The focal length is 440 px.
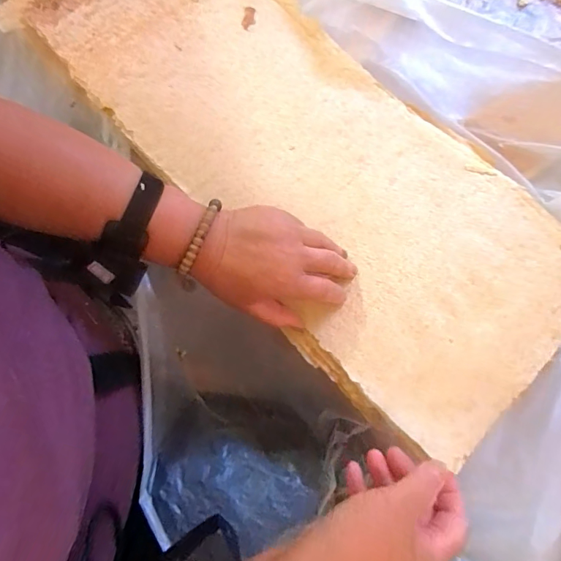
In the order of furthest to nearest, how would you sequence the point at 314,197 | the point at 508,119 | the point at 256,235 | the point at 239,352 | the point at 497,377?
the point at 508,119 > the point at 239,352 > the point at 314,197 > the point at 497,377 > the point at 256,235

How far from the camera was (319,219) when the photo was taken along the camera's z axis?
0.46 metres

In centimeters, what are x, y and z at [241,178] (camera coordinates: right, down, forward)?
(-4.5, -11.5, 47.5)

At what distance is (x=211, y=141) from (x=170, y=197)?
14.9 cm

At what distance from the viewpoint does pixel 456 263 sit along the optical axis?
444mm

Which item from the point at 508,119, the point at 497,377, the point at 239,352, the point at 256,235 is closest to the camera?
the point at 256,235

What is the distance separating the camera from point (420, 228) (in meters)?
0.46

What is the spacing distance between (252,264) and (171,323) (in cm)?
20.0

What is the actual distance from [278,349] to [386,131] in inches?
11.14

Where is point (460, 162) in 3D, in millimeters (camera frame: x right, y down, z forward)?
(197, -133, 483)

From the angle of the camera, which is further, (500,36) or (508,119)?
(508,119)

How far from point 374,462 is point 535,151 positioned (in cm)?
43.9

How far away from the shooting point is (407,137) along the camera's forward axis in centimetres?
49.7

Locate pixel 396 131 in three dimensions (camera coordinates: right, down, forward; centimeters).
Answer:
(13.4, -17.5, 50.0)

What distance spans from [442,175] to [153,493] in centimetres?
43.4

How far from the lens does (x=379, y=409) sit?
15.69 inches

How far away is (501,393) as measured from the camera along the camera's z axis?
0.42 metres

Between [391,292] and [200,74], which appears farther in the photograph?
[200,74]

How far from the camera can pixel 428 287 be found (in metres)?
0.44

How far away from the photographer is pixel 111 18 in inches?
20.17

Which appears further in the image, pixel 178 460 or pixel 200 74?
pixel 200 74

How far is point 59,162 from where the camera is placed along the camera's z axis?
1.068 feet
